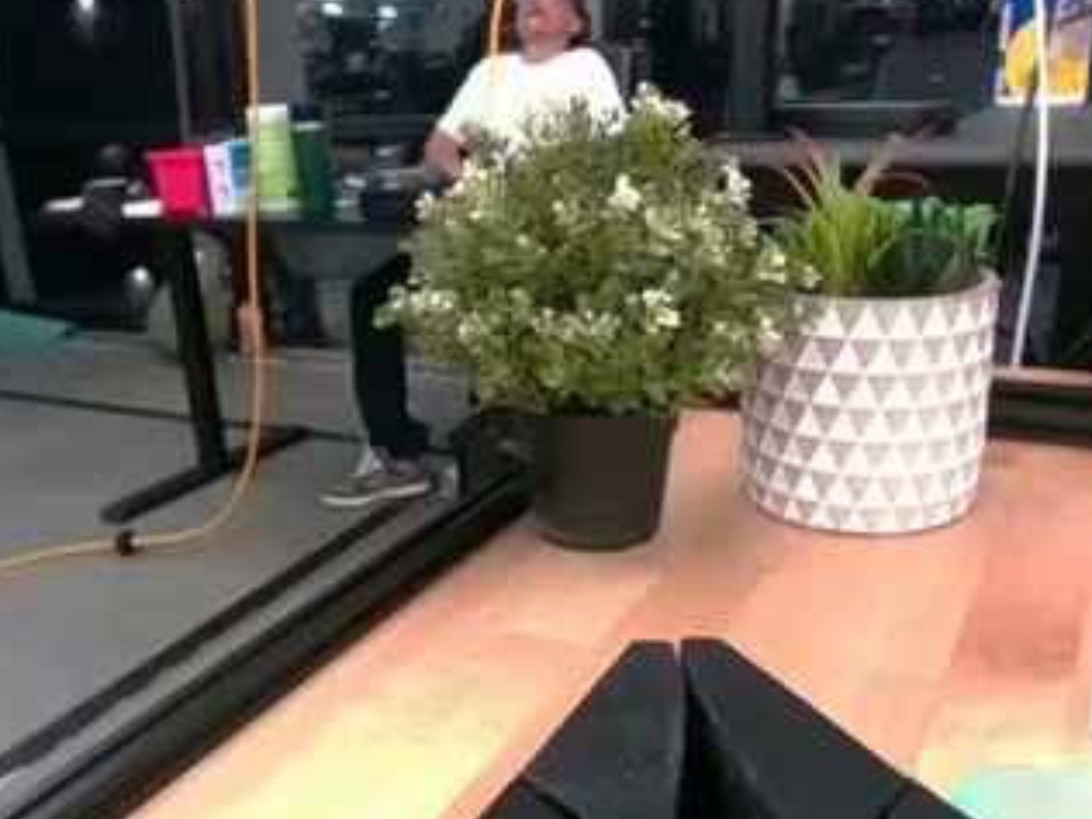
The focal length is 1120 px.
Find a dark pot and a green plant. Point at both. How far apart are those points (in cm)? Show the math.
Dark pot: at (599, 482), depth ≈ 54.8 cm
Green plant: at (865, 385), depth ≈ 54.3 cm
Gap across the image ≈ 13.7 cm
Depth gap = 54.8 - 54.3 = 0.5 cm
Straight-line distance = √(gap across the image² + depth gap²) = √(13.7² + 0.5²) = 13.7 cm
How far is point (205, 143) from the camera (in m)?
2.318
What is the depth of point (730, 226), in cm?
49.4
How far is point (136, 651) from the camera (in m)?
2.205
